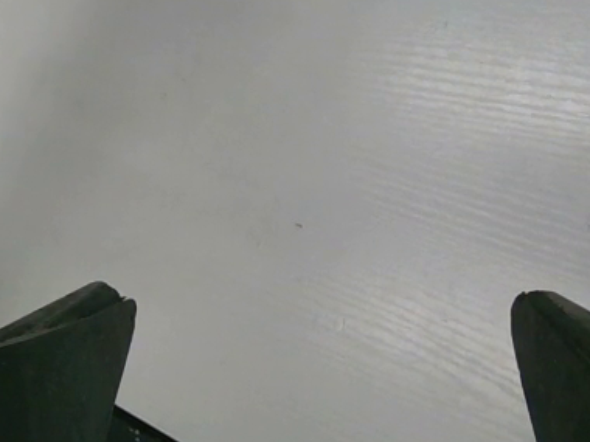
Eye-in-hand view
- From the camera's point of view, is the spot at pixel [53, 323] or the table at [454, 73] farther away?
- The table at [454, 73].
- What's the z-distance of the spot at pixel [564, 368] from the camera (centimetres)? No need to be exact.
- 11 centimetres.
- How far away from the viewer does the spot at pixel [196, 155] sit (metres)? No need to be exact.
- 0.39 metres.
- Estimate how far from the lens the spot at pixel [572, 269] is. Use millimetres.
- 277 millimetres.
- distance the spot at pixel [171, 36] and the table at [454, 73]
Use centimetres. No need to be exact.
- 18 centimetres.
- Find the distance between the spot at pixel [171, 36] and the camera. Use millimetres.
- 406 millimetres.
